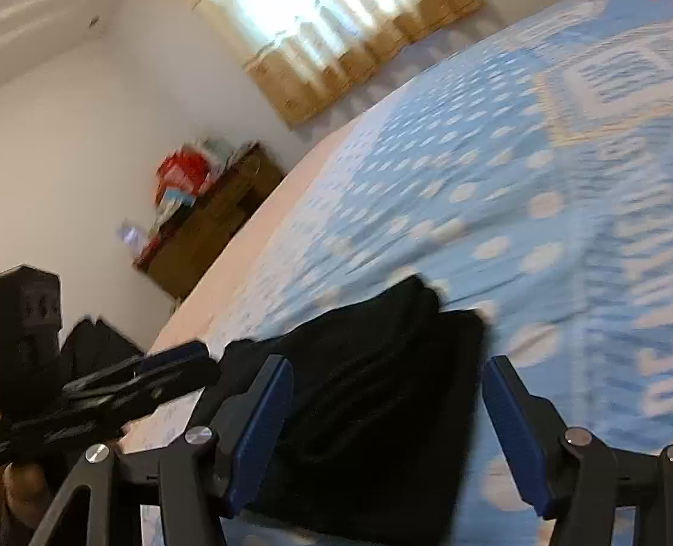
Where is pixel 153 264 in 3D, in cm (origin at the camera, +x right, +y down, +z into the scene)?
(-117.0, -5.0, 214.8)

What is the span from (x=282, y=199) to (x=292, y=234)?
1.415 ft

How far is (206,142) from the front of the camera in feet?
8.65

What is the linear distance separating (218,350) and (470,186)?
391 mm

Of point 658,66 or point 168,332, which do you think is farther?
point 168,332

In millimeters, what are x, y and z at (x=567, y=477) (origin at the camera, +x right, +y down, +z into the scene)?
(46, 43, 57)

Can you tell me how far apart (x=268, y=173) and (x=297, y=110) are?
520mm

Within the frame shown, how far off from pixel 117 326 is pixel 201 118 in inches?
67.41

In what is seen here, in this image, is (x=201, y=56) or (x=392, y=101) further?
(x=201, y=56)

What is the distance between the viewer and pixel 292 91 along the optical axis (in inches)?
88.30

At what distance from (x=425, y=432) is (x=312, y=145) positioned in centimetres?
258.2

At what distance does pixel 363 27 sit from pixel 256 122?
110.2cm

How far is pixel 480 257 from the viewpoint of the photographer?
0.844ft

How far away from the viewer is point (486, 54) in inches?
31.96

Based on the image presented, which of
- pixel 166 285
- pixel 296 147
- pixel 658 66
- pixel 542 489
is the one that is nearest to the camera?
pixel 542 489

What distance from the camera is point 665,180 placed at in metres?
0.16

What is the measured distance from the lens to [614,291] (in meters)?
0.15

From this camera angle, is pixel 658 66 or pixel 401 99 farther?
pixel 401 99

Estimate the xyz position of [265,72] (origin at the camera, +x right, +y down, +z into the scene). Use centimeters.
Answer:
(-51.6, -134.3, 220.5)

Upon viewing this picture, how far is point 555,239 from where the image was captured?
0.686 feet

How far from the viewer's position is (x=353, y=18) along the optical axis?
1.79m

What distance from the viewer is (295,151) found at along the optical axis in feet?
8.62

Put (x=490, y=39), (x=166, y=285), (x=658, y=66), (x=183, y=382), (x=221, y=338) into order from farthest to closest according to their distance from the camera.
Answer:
1. (x=166, y=285)
2. (x=490, y=39)
3. (x=221, y=338)
4. (x=658, y=66)
5. (x=183, y=382)
